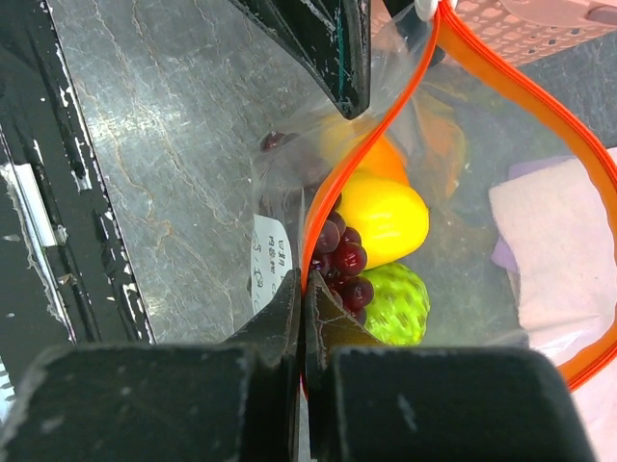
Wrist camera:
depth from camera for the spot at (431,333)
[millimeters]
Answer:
about 423 mm
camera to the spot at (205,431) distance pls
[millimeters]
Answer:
about 30 mm
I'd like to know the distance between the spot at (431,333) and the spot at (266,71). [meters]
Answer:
about 0.329 m
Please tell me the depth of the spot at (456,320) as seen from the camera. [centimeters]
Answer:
about 43.2 cm
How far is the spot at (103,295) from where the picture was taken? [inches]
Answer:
about 12.8 in
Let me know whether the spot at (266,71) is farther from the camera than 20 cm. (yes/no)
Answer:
yes
